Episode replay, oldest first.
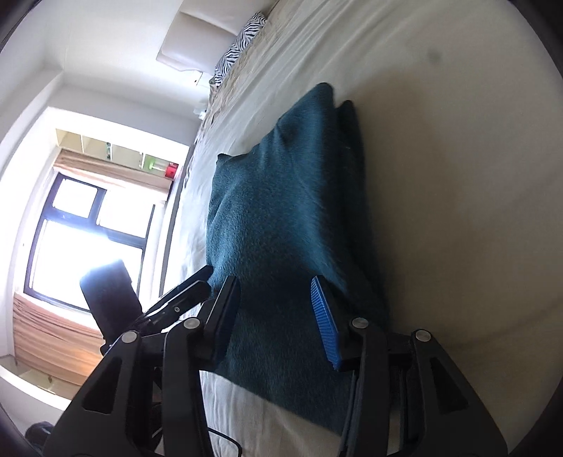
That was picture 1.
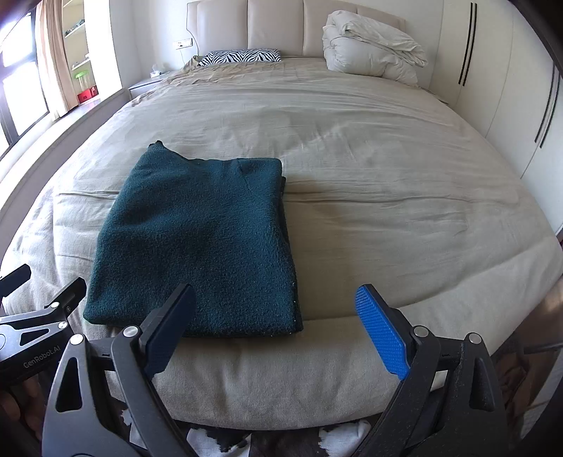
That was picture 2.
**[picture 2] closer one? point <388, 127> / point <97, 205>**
point <97, 205>

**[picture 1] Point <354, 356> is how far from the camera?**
approx. 6.4 centimetres

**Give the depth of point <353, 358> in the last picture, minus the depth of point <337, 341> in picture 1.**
10.2 centimetres

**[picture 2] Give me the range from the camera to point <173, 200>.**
approx. 26.3 centimetres

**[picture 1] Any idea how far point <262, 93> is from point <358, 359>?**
approx. 45.7 centimetres

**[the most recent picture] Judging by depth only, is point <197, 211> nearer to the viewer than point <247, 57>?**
yes

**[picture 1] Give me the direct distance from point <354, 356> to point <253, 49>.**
approx. 109.0 centimetres

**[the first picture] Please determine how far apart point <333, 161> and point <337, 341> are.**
approx. 10.8 centimetres

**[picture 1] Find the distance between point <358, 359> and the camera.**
approx. 6.4 centimetres

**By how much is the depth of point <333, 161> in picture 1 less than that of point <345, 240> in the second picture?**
13.3 centimetres

